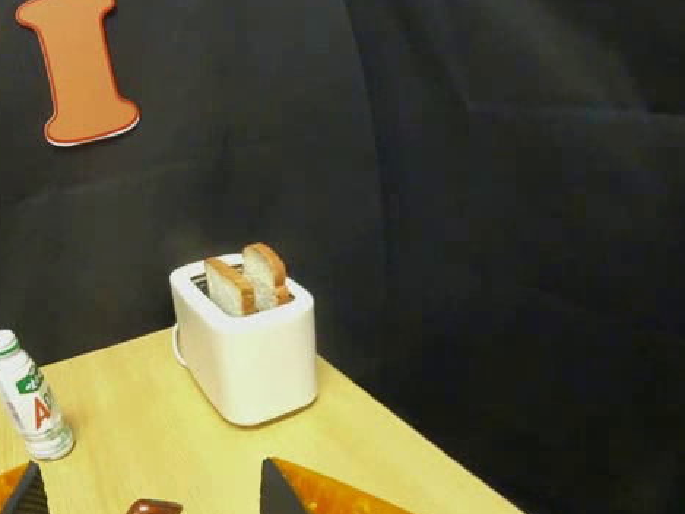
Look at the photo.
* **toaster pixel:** (244, 358)
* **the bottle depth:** 16.4 inches.
